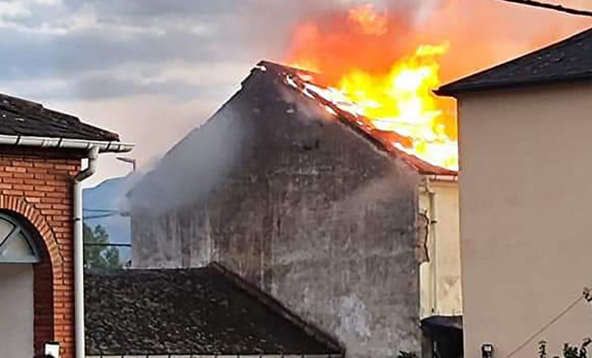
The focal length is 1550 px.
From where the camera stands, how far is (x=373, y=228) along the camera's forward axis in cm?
3266

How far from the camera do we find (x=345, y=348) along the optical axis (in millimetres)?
32417

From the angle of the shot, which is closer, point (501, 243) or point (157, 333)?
point (501, 243)

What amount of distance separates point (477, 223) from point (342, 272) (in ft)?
28.3

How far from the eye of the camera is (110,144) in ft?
52.9

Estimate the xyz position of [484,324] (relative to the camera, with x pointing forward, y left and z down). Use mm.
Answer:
(24377, -2964, 2295)

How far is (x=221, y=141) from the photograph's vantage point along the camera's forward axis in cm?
3534

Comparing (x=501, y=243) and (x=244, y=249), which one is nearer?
(x=501, y=243)

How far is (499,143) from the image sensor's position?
24.3 m

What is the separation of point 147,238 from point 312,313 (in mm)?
5334

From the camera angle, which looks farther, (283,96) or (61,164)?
(283,96)

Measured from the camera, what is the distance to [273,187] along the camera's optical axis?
34.2 m

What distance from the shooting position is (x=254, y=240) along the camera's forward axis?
34476mm

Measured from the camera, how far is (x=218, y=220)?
35.2 metres

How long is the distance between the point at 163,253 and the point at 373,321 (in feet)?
19.8

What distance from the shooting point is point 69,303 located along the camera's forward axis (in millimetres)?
16213

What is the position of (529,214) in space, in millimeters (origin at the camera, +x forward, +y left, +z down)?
(23869, -3597, 544)

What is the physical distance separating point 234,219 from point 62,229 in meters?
18.8

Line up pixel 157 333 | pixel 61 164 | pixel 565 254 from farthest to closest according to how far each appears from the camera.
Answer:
pixel 157 333 > pixel 565 254 > pixel 61 164

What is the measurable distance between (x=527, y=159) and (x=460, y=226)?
77.0 inches

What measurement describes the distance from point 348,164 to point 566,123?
10197 mm

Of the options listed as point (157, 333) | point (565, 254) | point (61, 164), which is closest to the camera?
point (61, 164)

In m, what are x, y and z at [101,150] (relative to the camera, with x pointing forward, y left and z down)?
(16.13, 2.03, -0.30)
